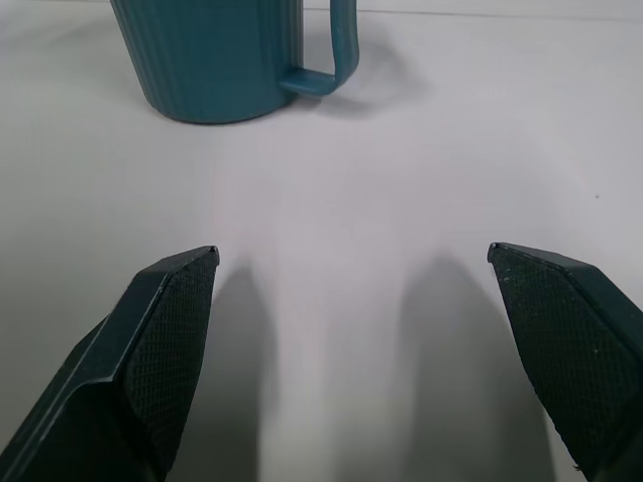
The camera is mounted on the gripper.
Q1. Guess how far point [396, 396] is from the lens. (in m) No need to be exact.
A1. About 0.09 meters

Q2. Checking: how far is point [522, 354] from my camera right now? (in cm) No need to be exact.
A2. About 8 centimeters

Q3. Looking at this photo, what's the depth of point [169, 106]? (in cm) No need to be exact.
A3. About 16 centimeters

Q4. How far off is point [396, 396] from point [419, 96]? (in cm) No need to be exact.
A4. About 14 centimeters

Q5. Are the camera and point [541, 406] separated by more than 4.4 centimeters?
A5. Yes

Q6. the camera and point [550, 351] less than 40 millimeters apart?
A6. No

